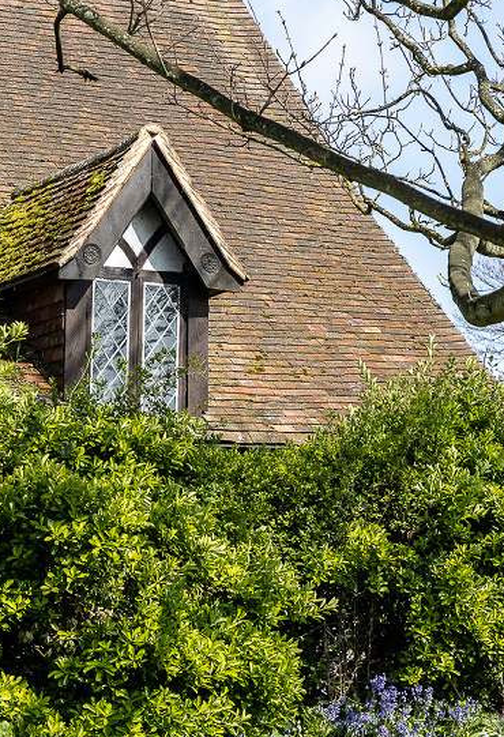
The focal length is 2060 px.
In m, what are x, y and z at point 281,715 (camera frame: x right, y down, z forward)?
(0.20, 2.32, 13.74)

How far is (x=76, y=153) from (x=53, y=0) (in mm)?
6021

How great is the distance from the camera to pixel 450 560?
1581cm

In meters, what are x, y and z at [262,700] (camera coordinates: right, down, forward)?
(0.07, 2.21, 13.64)

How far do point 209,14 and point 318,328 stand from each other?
1021 centimetres

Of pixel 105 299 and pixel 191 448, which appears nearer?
pixel 191 448

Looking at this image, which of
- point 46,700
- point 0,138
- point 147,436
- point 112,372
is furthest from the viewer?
point 0,138

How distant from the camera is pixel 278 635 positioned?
14.1m

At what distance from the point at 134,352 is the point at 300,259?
677cm

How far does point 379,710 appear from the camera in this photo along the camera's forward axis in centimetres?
1576

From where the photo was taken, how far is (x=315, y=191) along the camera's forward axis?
2966 centimetres

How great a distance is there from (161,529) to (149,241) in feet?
23.7

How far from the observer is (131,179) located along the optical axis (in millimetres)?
19971

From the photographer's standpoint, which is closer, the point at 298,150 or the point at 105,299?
the point at 298,150

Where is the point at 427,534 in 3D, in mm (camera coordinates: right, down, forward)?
(1408, 1336, 16542)

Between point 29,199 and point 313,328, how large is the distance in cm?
391

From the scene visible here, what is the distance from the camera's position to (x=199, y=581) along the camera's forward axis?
14071mm

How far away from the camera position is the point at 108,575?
13042 mm

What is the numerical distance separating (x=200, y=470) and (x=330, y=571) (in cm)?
127

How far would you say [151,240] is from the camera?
67.5 feet

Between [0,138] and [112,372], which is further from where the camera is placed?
[0,138]

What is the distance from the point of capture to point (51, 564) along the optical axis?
518 inches

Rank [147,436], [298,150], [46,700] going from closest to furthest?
1. [298,150]
2. [46,700]
3. [147,436]
